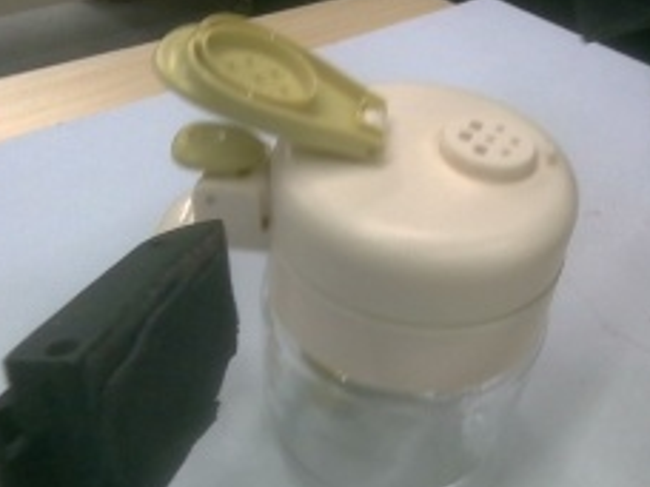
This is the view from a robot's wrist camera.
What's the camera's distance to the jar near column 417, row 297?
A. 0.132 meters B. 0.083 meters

A.

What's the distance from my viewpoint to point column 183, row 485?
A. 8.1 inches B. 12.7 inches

A.

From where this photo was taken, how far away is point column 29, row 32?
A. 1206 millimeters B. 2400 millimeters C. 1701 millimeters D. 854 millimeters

C.

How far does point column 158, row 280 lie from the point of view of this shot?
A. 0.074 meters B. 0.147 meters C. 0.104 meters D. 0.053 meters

A.

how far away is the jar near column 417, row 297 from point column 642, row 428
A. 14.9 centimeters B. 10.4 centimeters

A.

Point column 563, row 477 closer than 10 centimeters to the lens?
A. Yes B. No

B.

